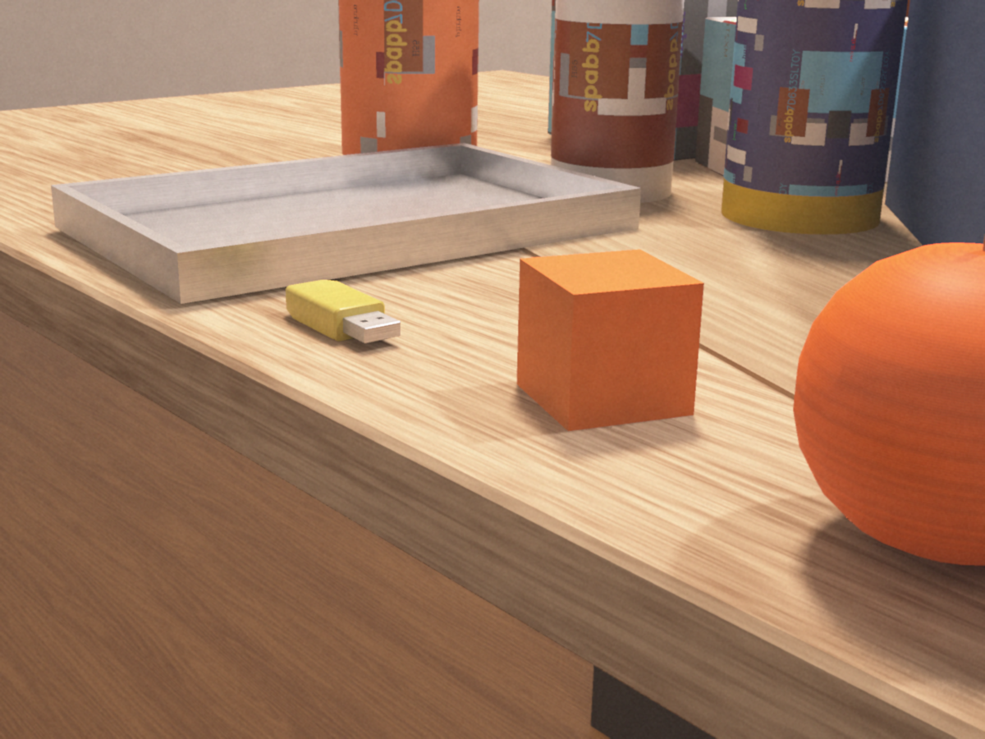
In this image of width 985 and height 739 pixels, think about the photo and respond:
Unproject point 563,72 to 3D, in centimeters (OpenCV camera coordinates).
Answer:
(3.0, -12.6, 52.7)

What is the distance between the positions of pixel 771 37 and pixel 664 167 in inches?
3.31

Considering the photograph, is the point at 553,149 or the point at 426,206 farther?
the point at 553,149

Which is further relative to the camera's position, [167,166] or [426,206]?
[167,166]

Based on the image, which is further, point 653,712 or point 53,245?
point 653,712

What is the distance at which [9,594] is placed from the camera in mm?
1616

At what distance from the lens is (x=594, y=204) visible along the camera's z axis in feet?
1.547

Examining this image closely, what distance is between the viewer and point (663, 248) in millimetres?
460

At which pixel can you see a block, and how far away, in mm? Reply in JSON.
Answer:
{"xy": [608, 337], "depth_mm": 292}

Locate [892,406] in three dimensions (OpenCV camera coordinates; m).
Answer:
(0.068, 0.006, 0.210)

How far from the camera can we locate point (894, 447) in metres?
0.211

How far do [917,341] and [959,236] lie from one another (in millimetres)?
233

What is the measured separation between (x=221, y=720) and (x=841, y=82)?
1115 mm

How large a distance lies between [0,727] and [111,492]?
1.943 feet

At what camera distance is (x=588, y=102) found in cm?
52.1

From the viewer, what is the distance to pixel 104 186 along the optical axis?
18.76 inches

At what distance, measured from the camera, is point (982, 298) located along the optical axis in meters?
0.210

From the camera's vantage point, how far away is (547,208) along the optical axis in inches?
18.05
